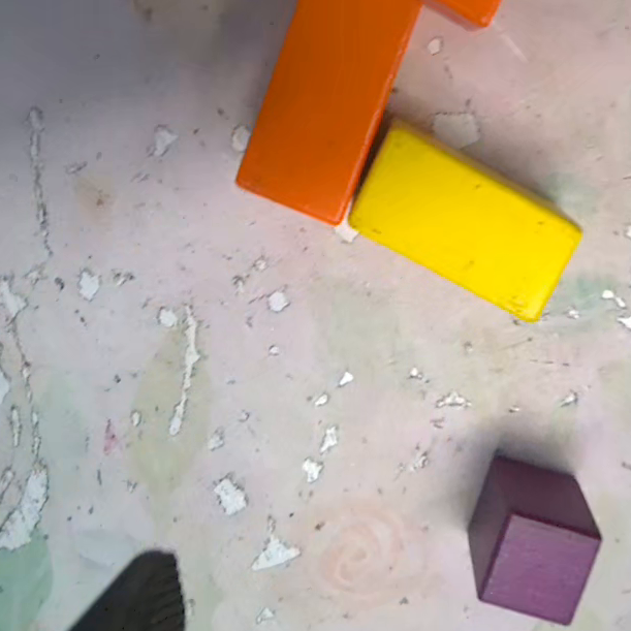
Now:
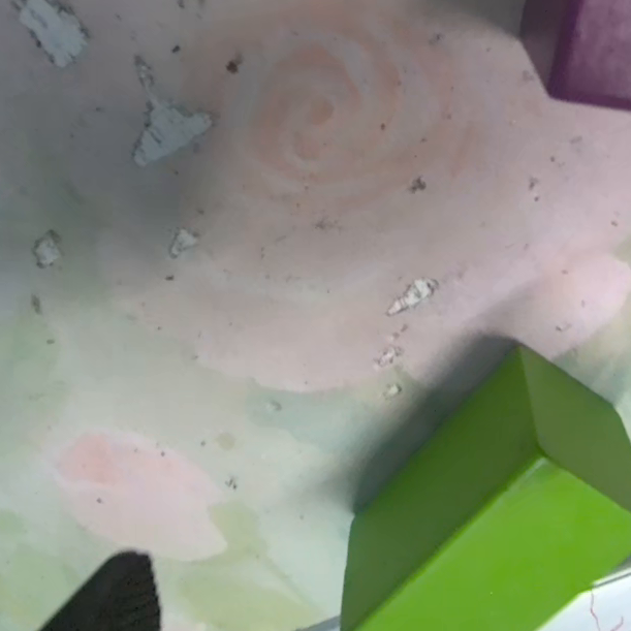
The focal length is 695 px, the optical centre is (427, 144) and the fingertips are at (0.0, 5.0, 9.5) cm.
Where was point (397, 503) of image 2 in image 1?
out of view
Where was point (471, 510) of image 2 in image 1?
out of view
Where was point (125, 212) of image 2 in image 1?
[237, 593]
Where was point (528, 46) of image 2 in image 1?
[471, 548]
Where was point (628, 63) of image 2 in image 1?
[513, 588]
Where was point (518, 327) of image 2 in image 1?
out of view
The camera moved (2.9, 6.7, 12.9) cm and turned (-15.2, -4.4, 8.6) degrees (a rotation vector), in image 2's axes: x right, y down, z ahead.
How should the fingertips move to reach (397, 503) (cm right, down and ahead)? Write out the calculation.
Same point in image 1: out of view, so can't triangulate
Estimated depth ~ 14.5 cm
Right of the camera ~ -0.6 cm
Down from the camera ~ 7.0 cm
From the fingertips = (right, down, depth) - fingertips = (-0.6, 7.0, 14.5) - (0.0, 5.0, 9.5) = (-0.6, 2.0, 5.0) cm
Is that point where the fingertips would close? no
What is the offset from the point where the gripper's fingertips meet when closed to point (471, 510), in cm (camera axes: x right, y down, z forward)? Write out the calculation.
Same point in image 1: out of view, so can't triangulate
Estimated depth ~ 12.2 cm
Right of the camera ~ 0.8 cm
Down from the camera ~ 6.0 cm
From the fingertips = (right, down, depth) - fingertips = (0.8, 6.0, 12.2) - (0.0, 5.0, 9.5) = (0.8, 1.0, 2.7) cm
Is that point where the fingertips would close? no
